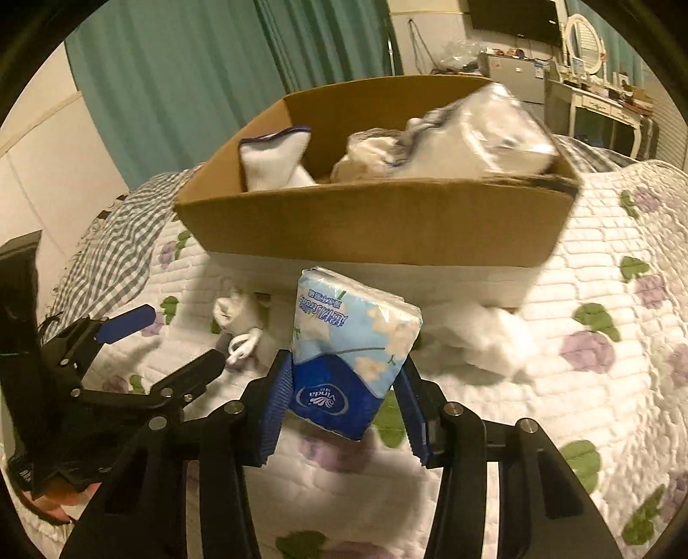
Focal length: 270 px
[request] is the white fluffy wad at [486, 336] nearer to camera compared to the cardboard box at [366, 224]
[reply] nope
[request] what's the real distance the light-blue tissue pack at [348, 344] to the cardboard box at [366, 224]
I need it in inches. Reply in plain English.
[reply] Close to 1.9 inches.
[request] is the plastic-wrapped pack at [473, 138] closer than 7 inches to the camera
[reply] yep
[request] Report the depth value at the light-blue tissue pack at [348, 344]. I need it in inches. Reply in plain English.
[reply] 4.1 inches.
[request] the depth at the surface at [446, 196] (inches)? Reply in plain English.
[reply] About 3.4 inches from the camera.
